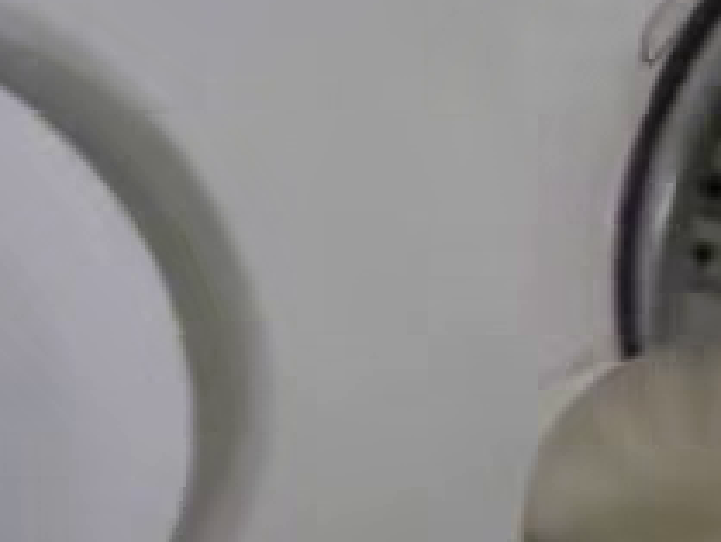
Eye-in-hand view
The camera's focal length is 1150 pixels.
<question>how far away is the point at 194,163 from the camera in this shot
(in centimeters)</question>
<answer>approximately 52.3 centimetres</answer>
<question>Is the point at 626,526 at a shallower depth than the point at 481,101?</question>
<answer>yes</answer>
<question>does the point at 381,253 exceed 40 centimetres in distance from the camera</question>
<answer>yes</answer>
